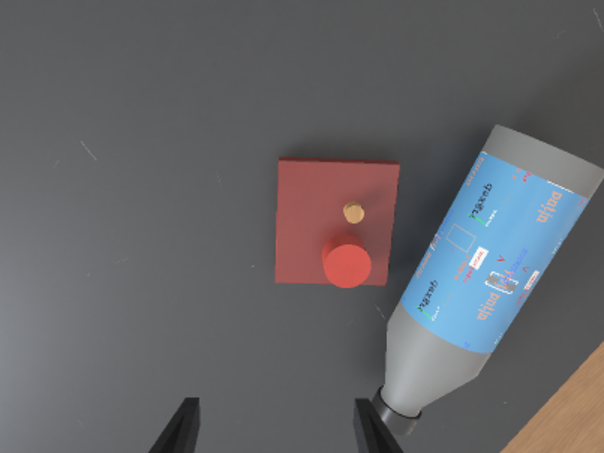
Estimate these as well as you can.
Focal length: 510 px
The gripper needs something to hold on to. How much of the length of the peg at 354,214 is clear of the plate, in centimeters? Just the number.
0.9
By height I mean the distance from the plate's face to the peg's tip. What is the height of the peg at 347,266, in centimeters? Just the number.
1.7
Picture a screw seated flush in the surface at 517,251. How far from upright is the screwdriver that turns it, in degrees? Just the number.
5
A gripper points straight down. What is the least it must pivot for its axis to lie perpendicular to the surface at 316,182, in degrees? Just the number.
0
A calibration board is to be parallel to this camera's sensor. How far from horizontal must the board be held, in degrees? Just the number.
18
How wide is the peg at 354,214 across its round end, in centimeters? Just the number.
1.0
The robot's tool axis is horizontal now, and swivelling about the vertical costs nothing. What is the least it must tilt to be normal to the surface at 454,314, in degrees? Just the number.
64
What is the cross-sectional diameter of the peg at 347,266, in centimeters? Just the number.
2.6
